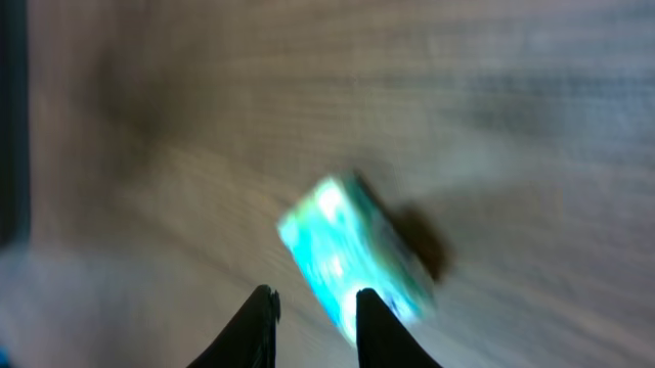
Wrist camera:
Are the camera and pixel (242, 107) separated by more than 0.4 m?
Nope
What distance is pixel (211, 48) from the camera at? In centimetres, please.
~23.0 cm
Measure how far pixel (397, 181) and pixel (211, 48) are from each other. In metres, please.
~0.159 m
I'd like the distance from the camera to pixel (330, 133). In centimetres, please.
~19.2 cm
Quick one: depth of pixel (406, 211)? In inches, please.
~6.9 in
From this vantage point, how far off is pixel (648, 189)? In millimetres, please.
~127 mm
